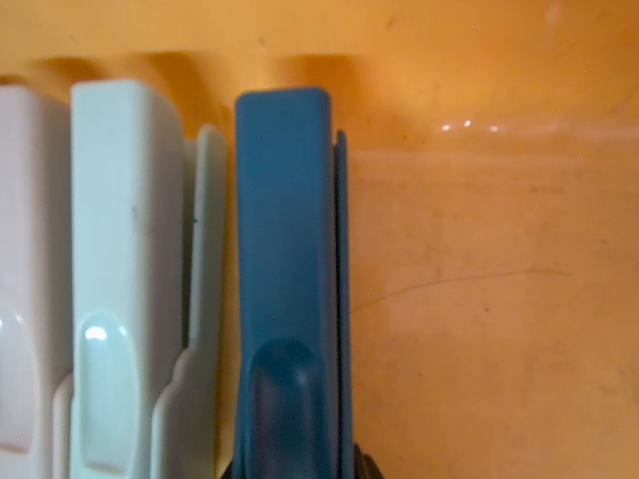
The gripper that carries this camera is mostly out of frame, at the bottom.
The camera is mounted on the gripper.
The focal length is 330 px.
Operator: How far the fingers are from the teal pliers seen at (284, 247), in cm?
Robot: 6.3 cm
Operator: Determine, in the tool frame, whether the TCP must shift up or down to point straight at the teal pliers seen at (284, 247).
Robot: up
